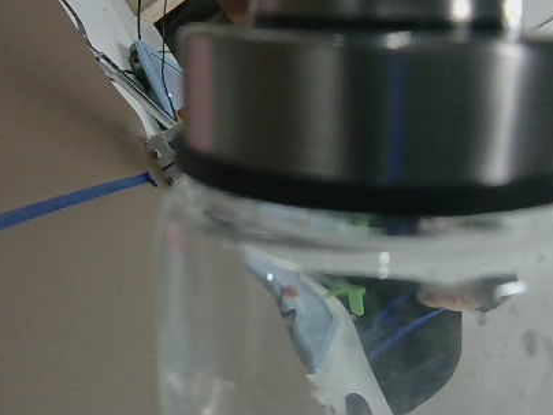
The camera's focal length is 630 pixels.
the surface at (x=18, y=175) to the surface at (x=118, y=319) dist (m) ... 0.122
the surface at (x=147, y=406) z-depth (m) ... 0.426
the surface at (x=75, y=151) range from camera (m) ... 0.529
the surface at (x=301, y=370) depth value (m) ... 0.264
